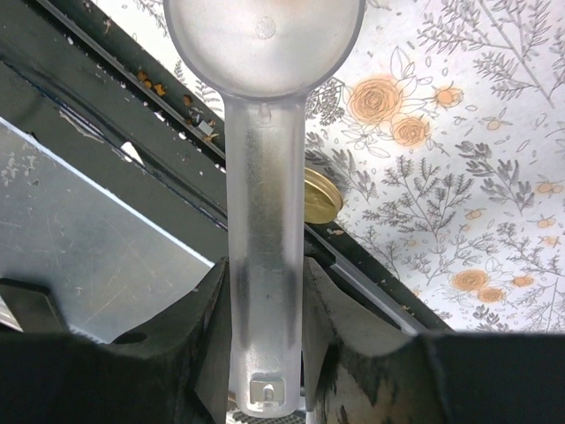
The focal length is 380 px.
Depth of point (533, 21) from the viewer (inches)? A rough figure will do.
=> Depth: 10 inches.
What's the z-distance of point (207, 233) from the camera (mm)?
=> Maybe 433 millimetres.
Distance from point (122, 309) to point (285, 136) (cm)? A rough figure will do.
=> Roughly 56 centimetres in a straight line.
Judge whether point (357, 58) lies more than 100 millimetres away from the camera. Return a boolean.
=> True
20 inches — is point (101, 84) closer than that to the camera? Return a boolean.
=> True
